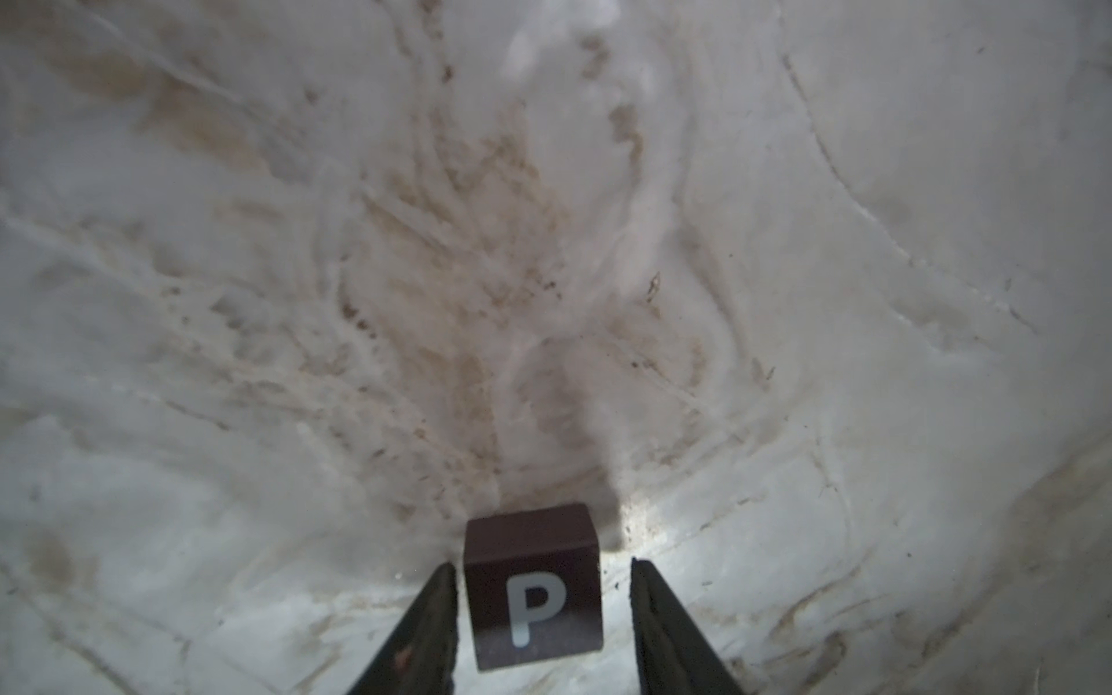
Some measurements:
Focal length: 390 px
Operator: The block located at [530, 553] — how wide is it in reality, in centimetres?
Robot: 2.9 cm
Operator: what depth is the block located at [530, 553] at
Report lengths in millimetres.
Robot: 84 mm
